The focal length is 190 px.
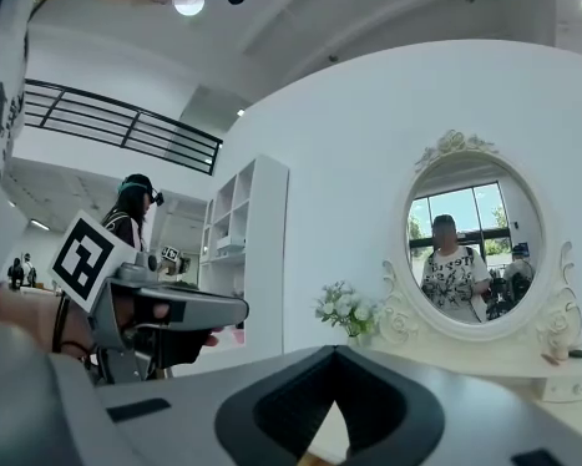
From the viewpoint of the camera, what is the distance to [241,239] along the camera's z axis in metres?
1.043

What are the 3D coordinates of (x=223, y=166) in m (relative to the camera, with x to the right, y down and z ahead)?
(-0.798, -0.775, 2.188)

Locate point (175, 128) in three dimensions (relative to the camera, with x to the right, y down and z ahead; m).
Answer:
(-1.706, -1.483, 2.470)

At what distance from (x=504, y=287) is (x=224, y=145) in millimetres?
2880

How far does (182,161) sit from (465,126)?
3068 mm

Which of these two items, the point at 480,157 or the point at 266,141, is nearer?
the point at 480,157

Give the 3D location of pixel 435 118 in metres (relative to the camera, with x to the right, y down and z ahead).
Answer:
(0.503, -0.443, 0.514)

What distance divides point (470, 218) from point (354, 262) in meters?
0.432

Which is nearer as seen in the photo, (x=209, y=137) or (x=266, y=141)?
(x=266, y=141)

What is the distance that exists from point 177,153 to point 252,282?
2431 millimetres

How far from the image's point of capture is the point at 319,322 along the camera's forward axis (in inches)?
29.39

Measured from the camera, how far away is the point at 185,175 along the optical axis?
2422 millimetres

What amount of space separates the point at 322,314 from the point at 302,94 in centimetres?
148.7

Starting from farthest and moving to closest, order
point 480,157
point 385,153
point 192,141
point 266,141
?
point 192,141, point 266,141, point 385,153, point 480,157

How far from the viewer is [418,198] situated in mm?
543

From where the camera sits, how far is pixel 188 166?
246.3cm

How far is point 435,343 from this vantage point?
392 millimetres

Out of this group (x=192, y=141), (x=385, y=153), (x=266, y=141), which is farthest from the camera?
(x=192, y=141)

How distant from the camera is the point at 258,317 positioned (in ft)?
2.949

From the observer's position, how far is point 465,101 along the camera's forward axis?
42.7 cm

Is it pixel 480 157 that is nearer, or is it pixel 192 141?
pixel 480 157

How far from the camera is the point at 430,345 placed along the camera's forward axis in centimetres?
40.0

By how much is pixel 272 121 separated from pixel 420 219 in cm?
144.9
